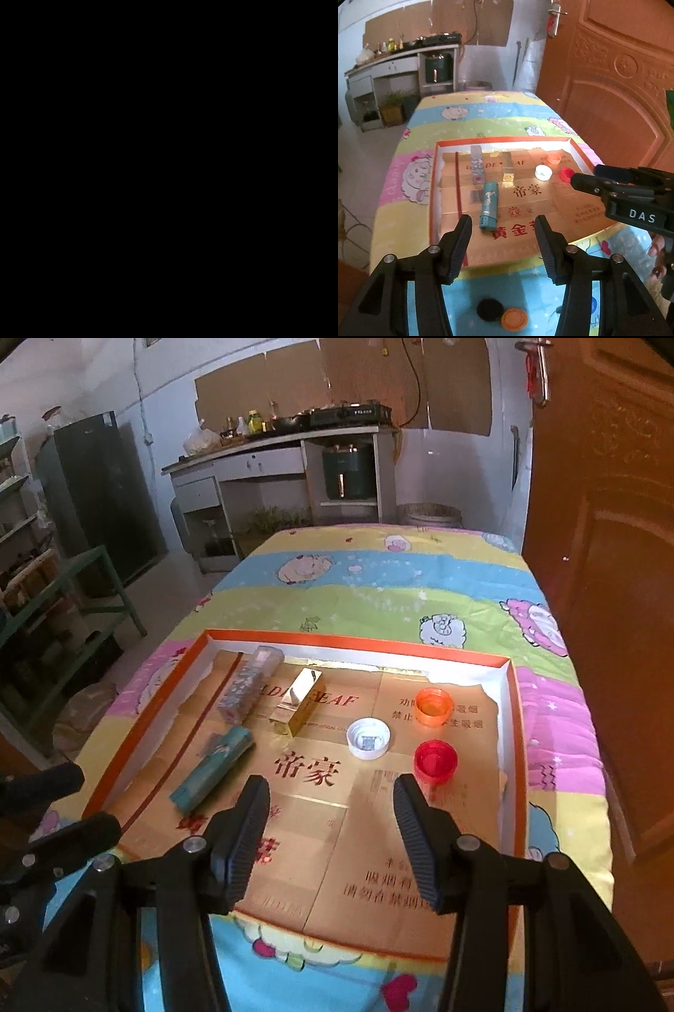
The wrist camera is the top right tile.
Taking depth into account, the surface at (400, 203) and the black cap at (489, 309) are 20.5 cm apart.
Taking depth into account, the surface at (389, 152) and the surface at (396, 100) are 62.2 cm apart.
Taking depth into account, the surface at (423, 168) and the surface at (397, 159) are 8.2 cm apart.
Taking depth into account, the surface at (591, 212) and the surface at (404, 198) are 31.4 cm apart.
